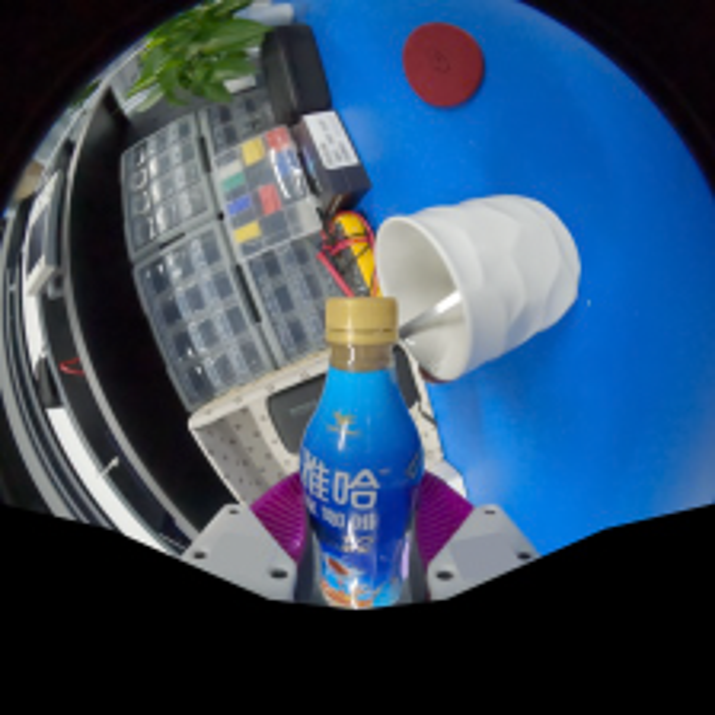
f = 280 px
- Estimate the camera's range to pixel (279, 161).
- It's roughly 0.321 m from the lens.
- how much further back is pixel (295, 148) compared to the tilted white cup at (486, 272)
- Pixel (295, 148) sits 0.225 m further back.
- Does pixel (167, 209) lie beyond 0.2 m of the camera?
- yes
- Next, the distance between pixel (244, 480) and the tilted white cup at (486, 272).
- Close to 0.467 m.
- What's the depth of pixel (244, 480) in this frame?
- Approximately 0.411 m.
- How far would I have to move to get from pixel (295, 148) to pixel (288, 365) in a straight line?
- The distance is about 0.343 m.
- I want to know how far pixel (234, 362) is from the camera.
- Depth: 0.425 m.
